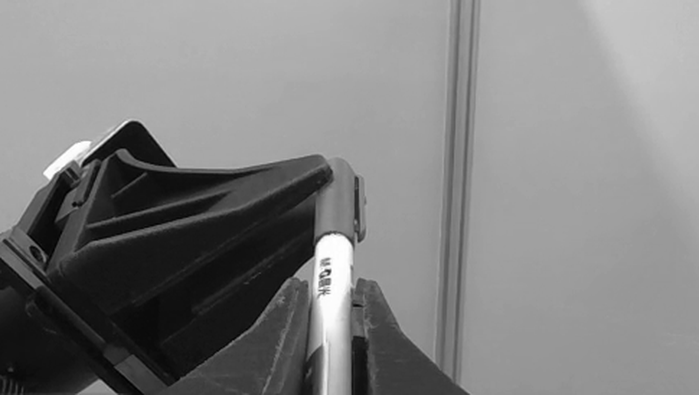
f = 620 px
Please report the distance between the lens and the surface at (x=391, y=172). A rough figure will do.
I'd say 87 centimetres.
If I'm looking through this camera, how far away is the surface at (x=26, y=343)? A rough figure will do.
Estimated at 20 centimetres.
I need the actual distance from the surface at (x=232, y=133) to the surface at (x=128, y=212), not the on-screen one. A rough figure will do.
Close to 54 centimetres.
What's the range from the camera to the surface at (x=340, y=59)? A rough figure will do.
About 80 centimetres from the camera.
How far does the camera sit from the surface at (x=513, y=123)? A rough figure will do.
I'd estimate 85 centimetres.
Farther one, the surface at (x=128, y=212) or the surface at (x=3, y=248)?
the surface at (x=128, y=212)
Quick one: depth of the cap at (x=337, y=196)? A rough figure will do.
18 centimetres, roughly.
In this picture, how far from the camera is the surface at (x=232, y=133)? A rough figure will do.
The camera is 76 centimetres from the surface at (x=232, y=133).
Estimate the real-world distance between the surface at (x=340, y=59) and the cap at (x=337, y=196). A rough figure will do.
Looks like 65 centimetres.
